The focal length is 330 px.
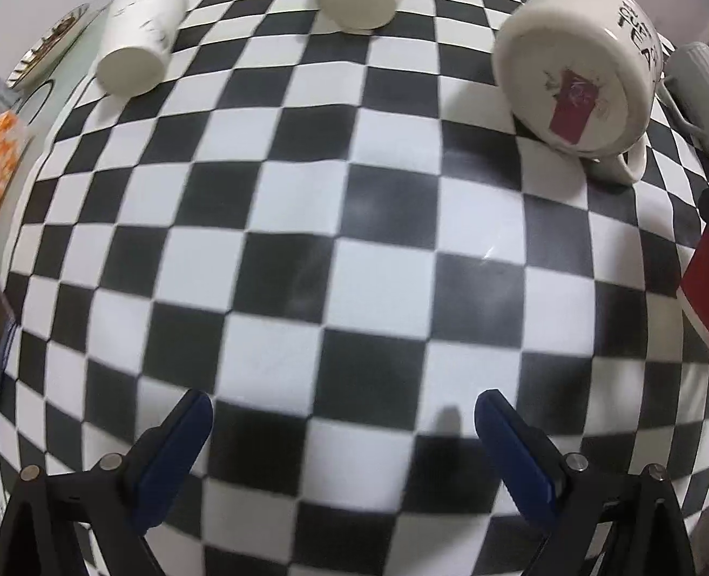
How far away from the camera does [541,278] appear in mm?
136

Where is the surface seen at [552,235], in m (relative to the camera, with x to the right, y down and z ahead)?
(0.096, -0.026, 0.140)

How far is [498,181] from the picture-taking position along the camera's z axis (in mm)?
147

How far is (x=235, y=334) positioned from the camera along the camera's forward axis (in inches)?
5.33

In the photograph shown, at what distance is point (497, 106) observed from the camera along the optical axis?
15.8cm

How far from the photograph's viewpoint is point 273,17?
7.28 inches

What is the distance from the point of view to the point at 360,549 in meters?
0.113

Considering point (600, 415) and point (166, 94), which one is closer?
point (600, 415)

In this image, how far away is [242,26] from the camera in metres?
0.185

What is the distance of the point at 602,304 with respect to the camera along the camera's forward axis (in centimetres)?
13.2

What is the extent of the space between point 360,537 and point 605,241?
18.8 centimetres

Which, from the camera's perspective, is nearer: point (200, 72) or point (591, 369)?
point (591, 369)

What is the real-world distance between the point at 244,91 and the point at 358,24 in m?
0.087

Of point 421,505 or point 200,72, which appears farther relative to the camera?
point 200,72

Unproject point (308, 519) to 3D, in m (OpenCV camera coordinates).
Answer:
(-0.019, 0.100, 0.117)

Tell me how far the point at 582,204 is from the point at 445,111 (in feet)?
0.293

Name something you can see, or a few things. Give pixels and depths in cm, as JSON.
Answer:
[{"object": "large white mug", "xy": [576, 70], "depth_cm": 9.5}, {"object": "checkered cloth", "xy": [339, 281], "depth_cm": 13.9}]

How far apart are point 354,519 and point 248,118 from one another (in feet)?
0.676
